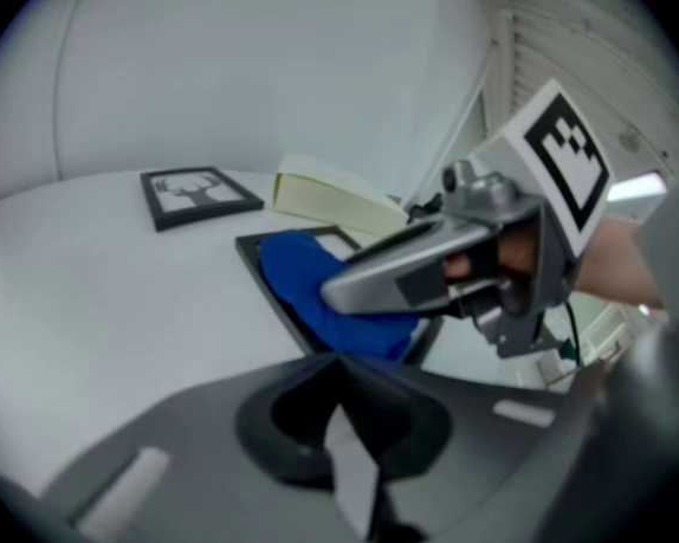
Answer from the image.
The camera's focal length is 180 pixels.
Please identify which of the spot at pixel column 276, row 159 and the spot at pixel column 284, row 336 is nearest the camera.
the spot at pixel column 284, row 336
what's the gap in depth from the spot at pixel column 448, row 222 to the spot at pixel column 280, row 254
about 1.5 inches
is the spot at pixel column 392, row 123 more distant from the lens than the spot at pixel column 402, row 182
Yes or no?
no
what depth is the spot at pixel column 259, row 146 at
about 17.0 inches
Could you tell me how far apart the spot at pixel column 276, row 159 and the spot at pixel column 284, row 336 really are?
about 22.8 inches
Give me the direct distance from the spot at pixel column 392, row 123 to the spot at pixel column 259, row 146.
about 25.5 inches
